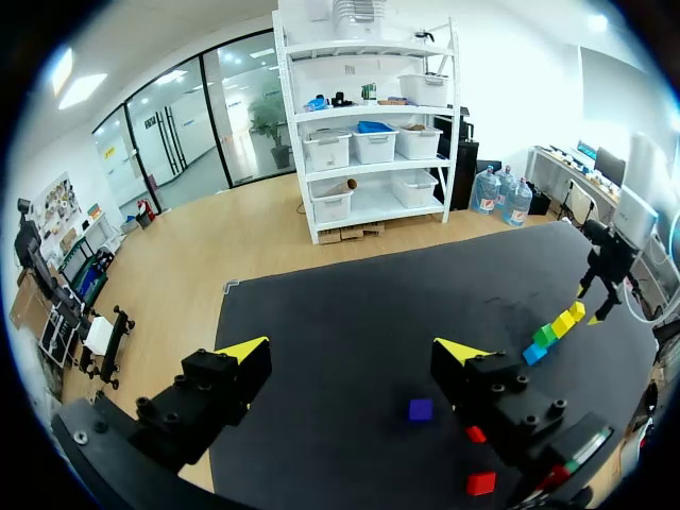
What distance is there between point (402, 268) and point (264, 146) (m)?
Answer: approx 2.91 metres
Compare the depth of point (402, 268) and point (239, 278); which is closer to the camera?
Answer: Point (402, 268).
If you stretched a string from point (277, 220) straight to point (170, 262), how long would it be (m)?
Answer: roughly 1.22 metres
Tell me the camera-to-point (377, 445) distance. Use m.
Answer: Its depth is about 0.22 metres.
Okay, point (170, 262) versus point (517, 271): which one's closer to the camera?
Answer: I'd say point (517, 271).
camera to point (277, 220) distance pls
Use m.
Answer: The depth is 2.04 metres.
